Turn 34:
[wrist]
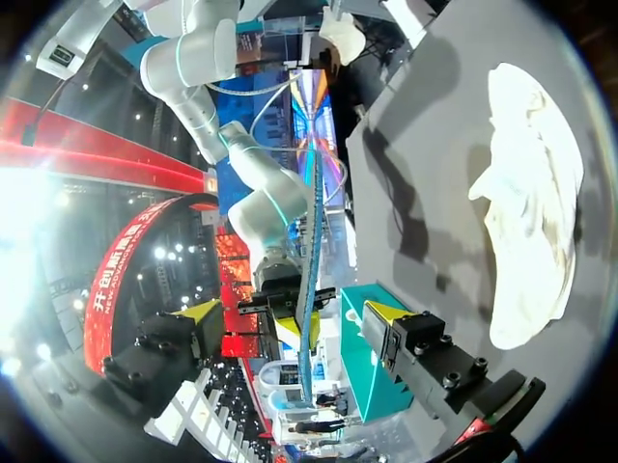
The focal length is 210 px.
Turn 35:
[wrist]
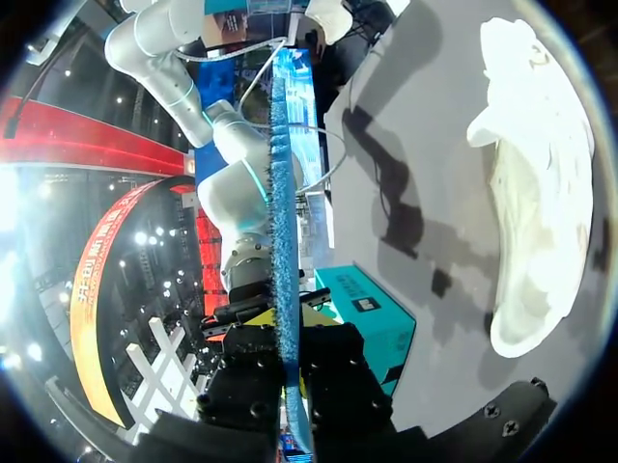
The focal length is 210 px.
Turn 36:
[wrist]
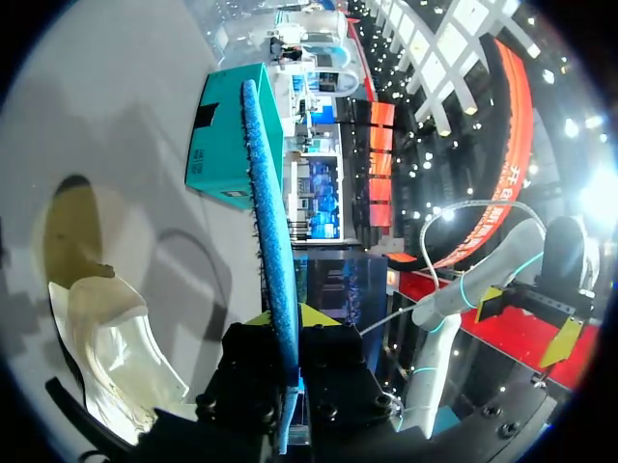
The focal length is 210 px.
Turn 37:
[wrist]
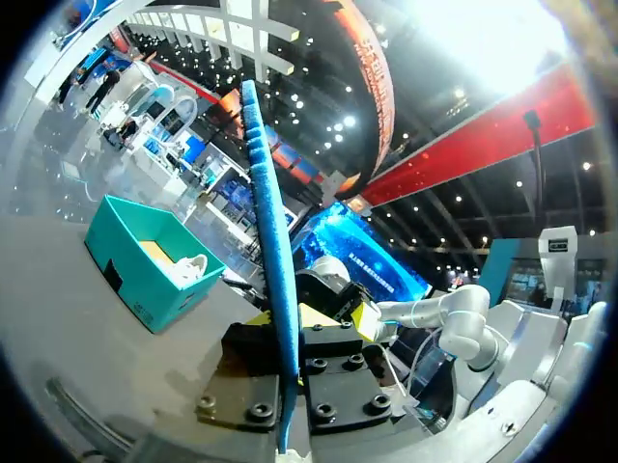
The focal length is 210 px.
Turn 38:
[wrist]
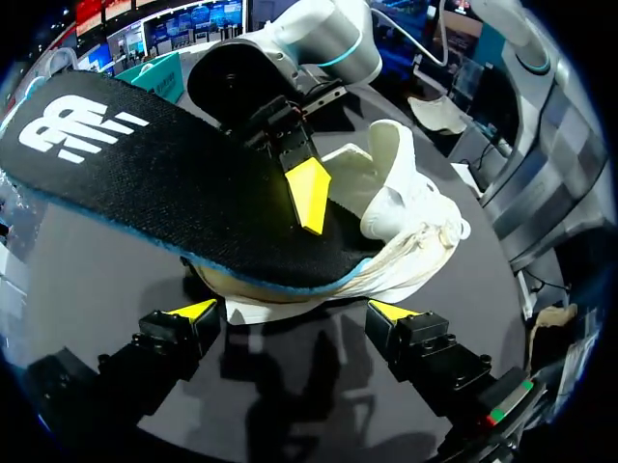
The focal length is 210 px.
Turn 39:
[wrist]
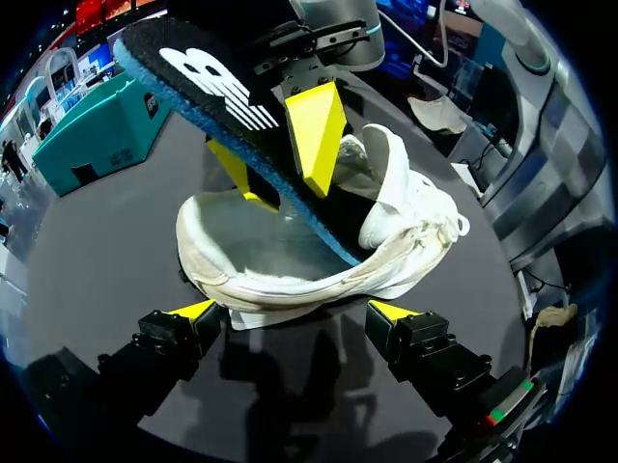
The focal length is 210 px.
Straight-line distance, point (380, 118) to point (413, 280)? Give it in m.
Around 0.398 m.
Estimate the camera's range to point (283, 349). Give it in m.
The depth is 0.159 m.
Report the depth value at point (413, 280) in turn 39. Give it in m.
Point (413, 280) in turn 39 sits about 0.164 m away.
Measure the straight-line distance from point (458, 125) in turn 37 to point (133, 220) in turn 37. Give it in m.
Somewhere around 5.038 m.
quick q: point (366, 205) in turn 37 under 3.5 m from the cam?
No.
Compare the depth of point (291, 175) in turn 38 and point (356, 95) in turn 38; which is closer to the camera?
Point (291, 175) in turn 38 is the nearer one.
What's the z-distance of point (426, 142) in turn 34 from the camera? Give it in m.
Estimated at 0.333 m.
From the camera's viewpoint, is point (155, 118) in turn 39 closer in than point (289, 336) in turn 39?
No.
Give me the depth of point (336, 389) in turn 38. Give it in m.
The camera is 0.142 m from point (336, 389) in turn 38.
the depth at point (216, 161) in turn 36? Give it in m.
Its depth is about 0.340 m.
